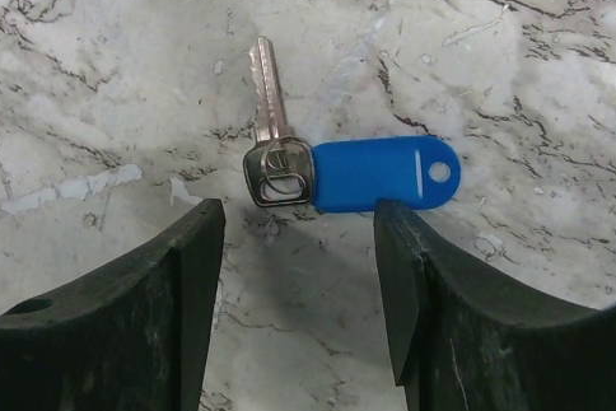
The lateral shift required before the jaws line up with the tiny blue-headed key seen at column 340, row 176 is 1.3cm right.
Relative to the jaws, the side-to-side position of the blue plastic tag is 3.4cm right.
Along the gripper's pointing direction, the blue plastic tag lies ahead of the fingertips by 0.6cm.
